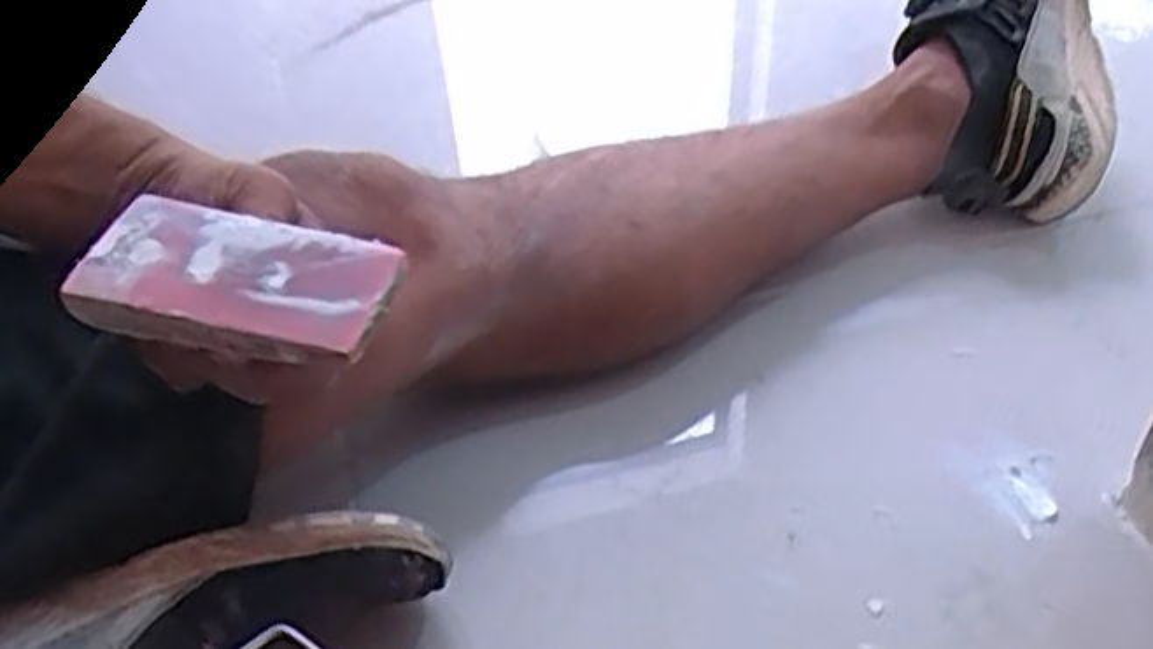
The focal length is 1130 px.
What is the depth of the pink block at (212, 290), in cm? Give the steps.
Endpoints: (84, 255), (379, 314)
True size ≈ 11.8 cm
Size in the image = √((379 − 84)² + (314 − 255)²) = 301 px
Distance from the camera = focal length × true size / size in the image = 1130 × 11.8 / 301 = 44.3 cm
